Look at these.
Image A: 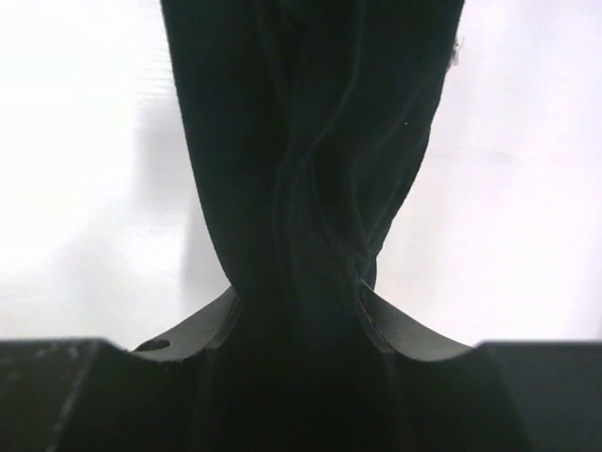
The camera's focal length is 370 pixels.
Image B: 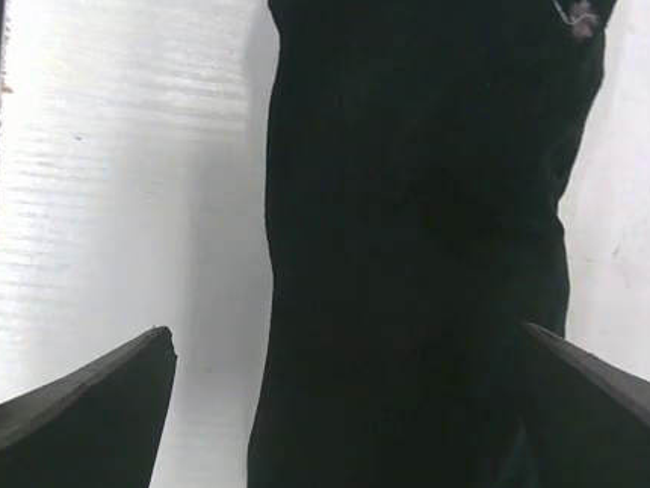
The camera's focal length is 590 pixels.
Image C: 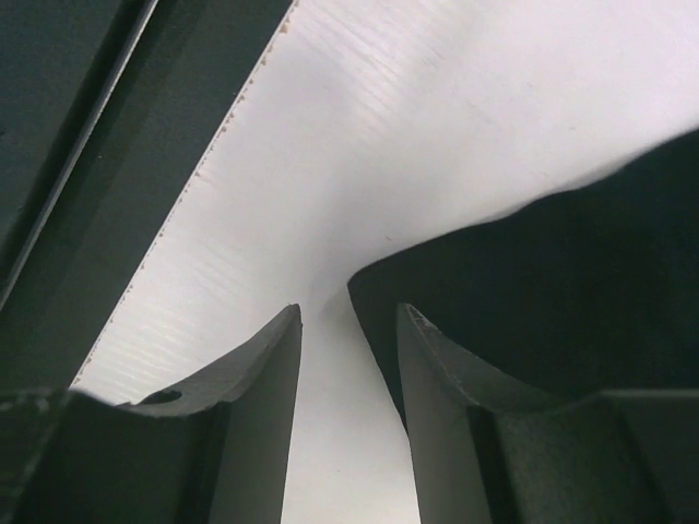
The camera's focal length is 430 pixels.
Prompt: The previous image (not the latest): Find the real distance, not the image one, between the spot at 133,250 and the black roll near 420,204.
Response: The distance is about 9.3 cm.

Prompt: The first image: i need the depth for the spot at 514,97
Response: Around 37.2 cm.

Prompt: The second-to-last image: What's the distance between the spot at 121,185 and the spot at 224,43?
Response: Around 5.5 cm.

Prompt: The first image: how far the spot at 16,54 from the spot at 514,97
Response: The distance is about 42.3 cm.

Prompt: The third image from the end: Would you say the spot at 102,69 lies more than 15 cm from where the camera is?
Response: Yes

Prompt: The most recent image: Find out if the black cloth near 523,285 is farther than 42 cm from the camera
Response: No

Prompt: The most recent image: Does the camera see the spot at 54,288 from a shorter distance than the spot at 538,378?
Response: Yes

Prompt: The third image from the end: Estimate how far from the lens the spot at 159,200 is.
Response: Around 28.1 cm.

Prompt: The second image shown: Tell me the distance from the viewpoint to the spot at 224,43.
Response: I'd estimate 18.8 cm.

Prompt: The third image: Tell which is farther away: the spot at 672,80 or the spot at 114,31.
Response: It would be the spot at 672,80.

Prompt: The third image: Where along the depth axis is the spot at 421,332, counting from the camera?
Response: About 11.4 cm.

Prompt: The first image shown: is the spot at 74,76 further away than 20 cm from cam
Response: Yes

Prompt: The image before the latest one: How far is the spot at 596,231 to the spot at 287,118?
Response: Estimated: 13.4 cm.

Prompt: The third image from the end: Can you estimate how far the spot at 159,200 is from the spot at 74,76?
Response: ~9.7 cm

